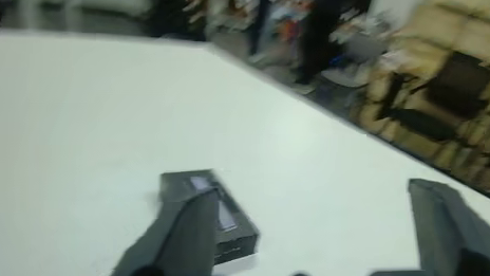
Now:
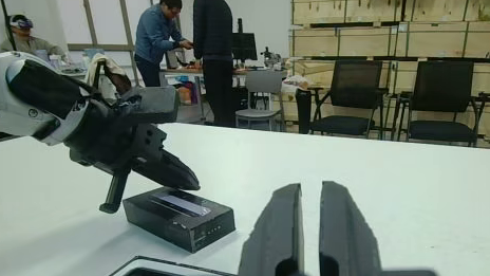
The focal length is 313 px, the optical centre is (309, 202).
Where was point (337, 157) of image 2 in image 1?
[399, 189]
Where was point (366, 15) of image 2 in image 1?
out of view
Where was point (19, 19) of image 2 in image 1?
out of view
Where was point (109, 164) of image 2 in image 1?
moved
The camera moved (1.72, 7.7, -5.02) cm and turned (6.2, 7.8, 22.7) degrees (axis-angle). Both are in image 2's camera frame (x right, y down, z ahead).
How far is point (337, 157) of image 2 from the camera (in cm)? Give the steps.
In image 1: (399, 189)
Lens distortion: small
Corrected for the turn = (399, 189) rotated by (-6.2, -7.8, -22.7) degrees = (350, 197)
Parallax in y = 197 - 157 = 40 px
Pixels from centre = 197 - 202 = -5 px
Depth = (focal length · move down - pixels from centre · move ahead) / parallax = (313 · 7.7 - (-5) · (-5.02)) / 40 = (2410.1 - 25.1) / 40 = 2385 / 40 = 59.6 cm
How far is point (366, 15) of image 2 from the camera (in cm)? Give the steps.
In image 1: out of view, so can't triangulate
Depth ≈ 260.7 cm
